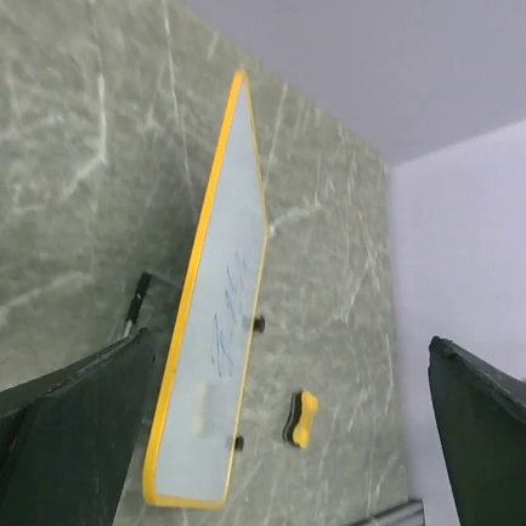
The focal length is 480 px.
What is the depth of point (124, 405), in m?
0.127
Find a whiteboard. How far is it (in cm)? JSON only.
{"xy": [187, 464], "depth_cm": 33.5}
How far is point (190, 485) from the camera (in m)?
0.349
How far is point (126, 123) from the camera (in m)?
0.523
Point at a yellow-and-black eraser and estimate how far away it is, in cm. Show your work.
Position in the image: (304, 407)
Opposite edges: (294, 445), (307, 392)
Size in the image = √((307 - 294)² + (445 - 392)²) = 55 px
Actual size ≈ 7.3 cm
Distance from the camera = focal length · actual size / size in the image = 480 · 7.3 / 55 = 63.7 cm
